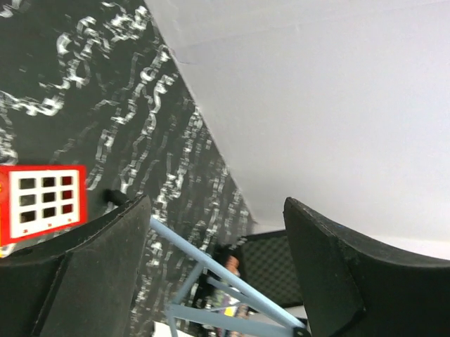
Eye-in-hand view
how far till the fingertips are even with the red toy near (x=43, y=198)
Give it in cm. Digits only.
5.8
In which lateral direction, left or right, does the red toy near (x=43, y=198) sit relative to the gripper?
left
